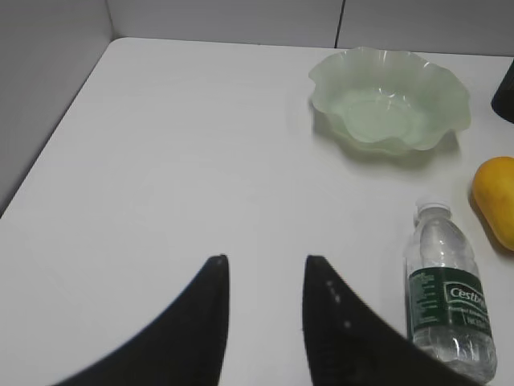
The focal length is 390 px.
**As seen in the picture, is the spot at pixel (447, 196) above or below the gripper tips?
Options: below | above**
above

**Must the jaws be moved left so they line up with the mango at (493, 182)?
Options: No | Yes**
No

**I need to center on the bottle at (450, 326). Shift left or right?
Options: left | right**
right

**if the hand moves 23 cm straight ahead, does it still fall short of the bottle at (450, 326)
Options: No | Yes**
No

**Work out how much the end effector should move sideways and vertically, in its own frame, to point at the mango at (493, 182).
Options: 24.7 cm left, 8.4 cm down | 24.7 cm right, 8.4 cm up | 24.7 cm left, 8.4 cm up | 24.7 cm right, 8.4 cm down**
24.7 cm right, 8.4 cm down

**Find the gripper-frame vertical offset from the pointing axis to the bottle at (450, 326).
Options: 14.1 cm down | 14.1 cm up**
14.1 cm down

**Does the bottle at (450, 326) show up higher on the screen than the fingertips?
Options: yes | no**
no

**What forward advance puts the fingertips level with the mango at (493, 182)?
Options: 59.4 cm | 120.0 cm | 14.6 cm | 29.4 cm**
29.4 cm

